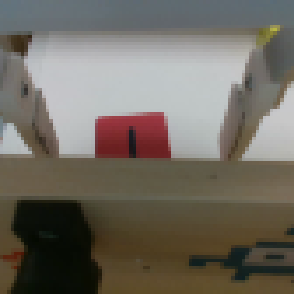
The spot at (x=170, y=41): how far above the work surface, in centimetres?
Its height is 0.0 cm.
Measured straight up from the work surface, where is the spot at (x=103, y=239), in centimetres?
It's 2.6 cm up.
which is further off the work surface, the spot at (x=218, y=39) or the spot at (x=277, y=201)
The spot at (x=277, y=201) is higher.
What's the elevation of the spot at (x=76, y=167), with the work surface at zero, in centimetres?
Its height is 6.4 cm.
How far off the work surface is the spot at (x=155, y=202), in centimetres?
It's 6.0 cm up.
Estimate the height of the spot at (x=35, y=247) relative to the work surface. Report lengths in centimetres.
It's 4.8 cm up.
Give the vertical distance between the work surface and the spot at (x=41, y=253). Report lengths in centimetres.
Its height is 4.8 cm.
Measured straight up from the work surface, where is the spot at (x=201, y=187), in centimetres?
It's 6.4 cm up.
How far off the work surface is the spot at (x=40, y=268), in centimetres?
Its height is 4.8 cm.
